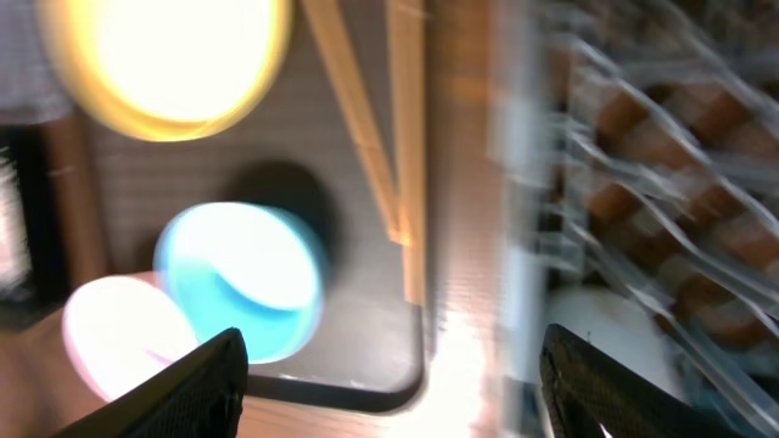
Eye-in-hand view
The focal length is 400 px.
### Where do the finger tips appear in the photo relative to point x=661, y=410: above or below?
above

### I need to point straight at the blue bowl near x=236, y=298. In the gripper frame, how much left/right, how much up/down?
left: 0.123m and down: 0.123m

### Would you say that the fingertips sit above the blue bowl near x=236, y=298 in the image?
no

